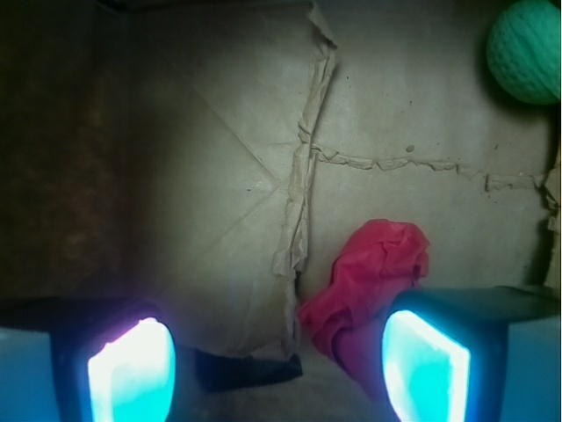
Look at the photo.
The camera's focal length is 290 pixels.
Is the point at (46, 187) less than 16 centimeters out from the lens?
yes

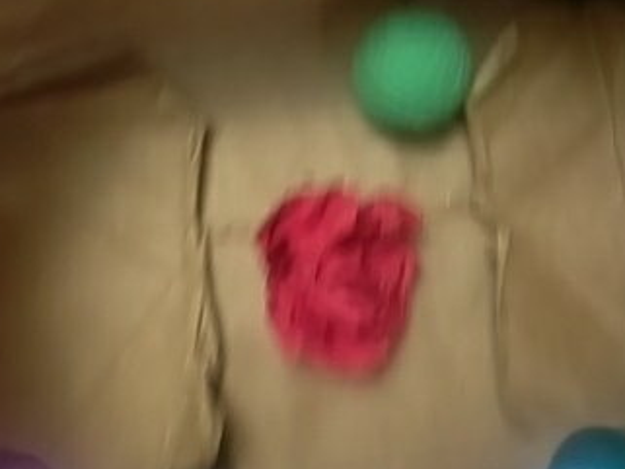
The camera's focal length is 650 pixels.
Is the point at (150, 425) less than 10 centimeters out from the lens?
no

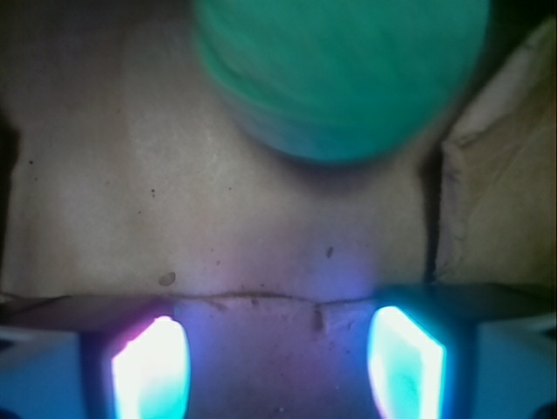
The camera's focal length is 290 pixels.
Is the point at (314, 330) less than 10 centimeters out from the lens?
yes

